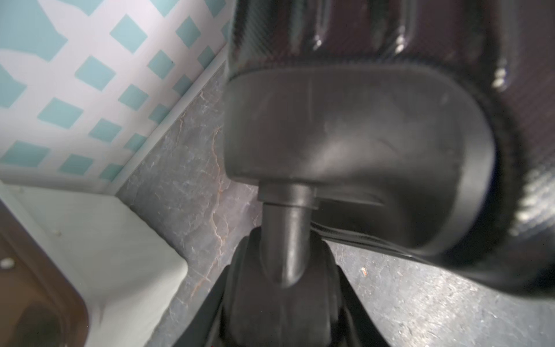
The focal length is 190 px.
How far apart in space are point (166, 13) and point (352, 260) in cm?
38.2

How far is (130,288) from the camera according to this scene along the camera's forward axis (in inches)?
6.55

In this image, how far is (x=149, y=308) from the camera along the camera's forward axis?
0.204 metres

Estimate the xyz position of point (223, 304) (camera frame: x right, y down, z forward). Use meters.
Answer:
(-0.020, 0.045, 0.068)

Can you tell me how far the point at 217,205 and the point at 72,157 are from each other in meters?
0.212

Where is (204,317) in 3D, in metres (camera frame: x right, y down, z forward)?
(-0.025, 0.046, 0.065)

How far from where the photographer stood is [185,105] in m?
0.310

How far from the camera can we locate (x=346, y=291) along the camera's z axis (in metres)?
0.075

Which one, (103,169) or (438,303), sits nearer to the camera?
(438,303)

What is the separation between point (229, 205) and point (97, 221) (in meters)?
0.142

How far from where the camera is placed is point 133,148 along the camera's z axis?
0.327 meters

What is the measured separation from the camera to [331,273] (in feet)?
0.233

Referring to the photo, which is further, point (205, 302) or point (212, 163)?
point (212, 163)

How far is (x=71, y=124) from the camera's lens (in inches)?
9.77

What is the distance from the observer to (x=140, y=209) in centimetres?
28.6

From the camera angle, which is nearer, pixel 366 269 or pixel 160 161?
pixel 366 269

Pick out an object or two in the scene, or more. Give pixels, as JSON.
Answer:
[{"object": "caster", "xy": [285, 234]}]

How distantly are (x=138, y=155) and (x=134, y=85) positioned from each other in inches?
3.85
